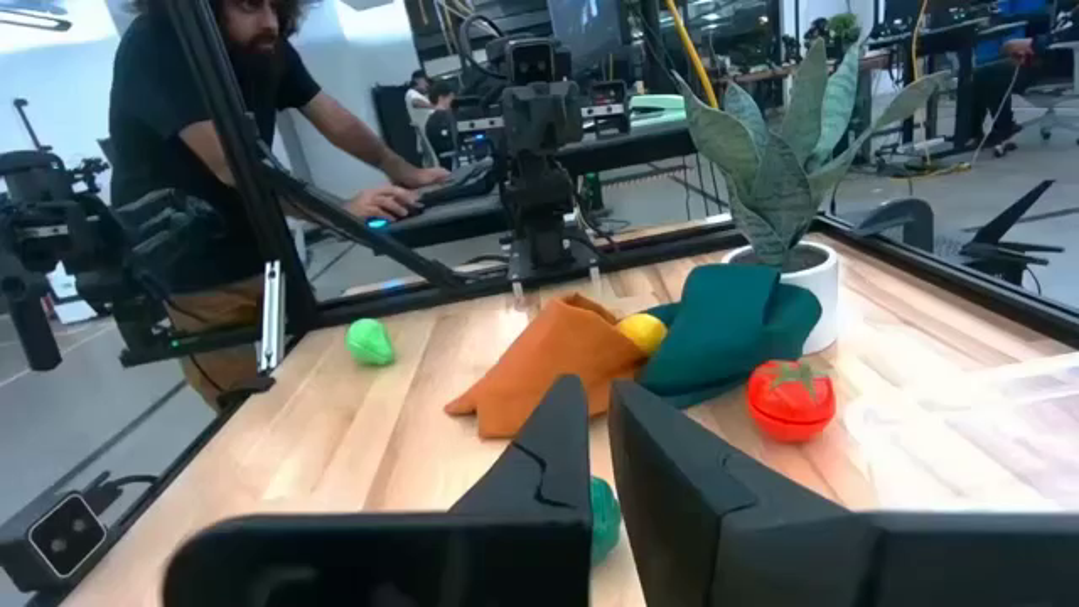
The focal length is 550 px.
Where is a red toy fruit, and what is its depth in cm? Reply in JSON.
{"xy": [788, 390], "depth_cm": 35.2}
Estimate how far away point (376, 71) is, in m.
4.182
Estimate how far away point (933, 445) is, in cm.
34.2
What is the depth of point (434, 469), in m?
0.421
